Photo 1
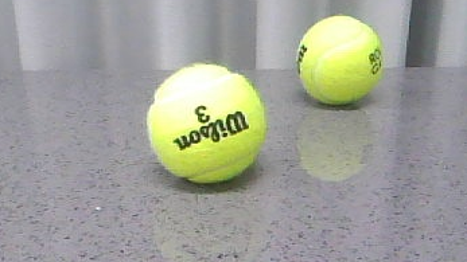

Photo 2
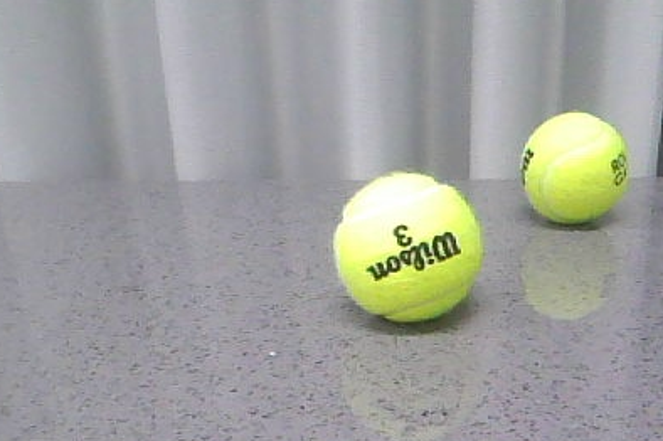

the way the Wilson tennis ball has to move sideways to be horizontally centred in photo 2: left.
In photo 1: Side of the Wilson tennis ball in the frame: right.
